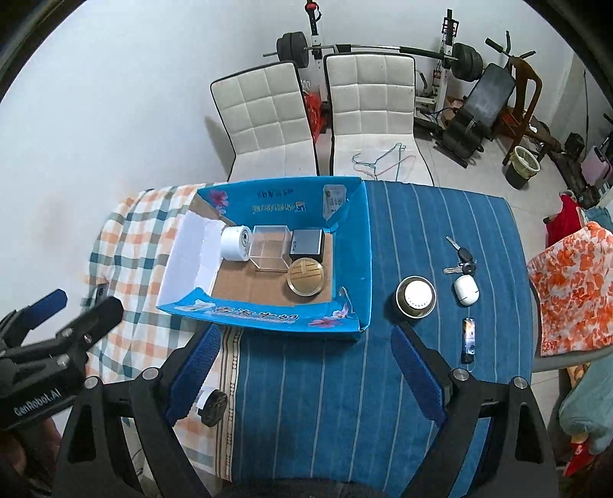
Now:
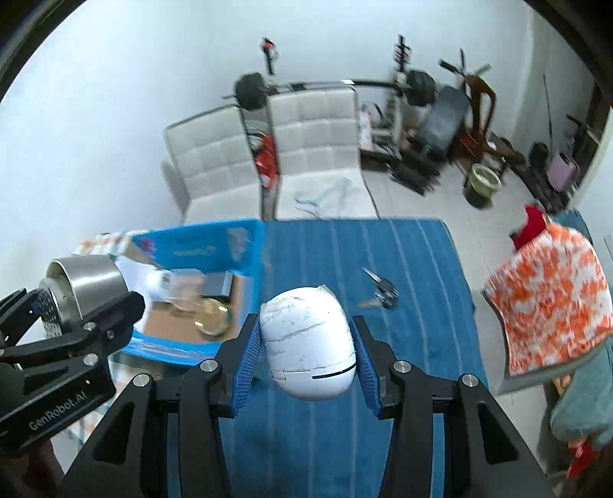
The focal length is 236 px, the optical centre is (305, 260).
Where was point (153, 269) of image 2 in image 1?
[225, 225]
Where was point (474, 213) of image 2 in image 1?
[512, 192]
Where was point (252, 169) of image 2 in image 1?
[306, 126]
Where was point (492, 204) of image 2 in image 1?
[528, 186]
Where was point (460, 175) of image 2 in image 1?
[500, 153]
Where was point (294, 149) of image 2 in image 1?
[349, 109]
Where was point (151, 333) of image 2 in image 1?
[224, 295]
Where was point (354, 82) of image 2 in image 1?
[402, 50]
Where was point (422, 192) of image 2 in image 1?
[465, 165]
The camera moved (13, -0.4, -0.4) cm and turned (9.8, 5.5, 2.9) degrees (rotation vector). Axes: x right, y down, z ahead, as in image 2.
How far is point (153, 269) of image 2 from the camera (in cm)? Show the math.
Match in image 1: (225, 225)
Lens distortion: too large to triangulate
Depth by eye ≈ 46.3 cm
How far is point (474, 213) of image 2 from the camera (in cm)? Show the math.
Match in image 1: (512, 192)
Lens distortion: too large to triangulate
Depth by eye ≈ 138.6 cm
